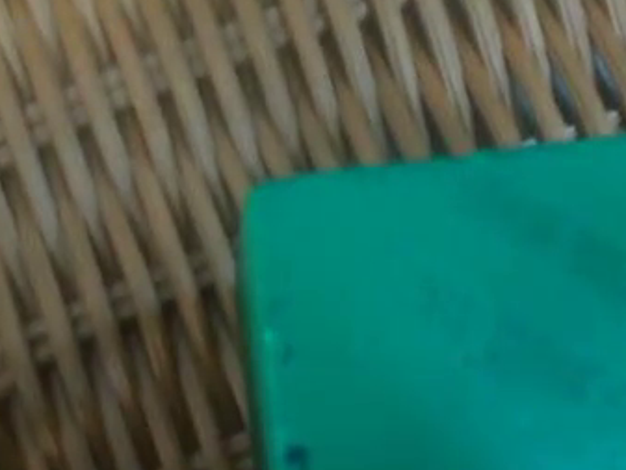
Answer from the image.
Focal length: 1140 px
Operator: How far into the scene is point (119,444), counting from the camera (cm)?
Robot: I'd say 13.4cm.
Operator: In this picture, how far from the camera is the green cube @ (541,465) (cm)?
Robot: 8.5cm from the camera.
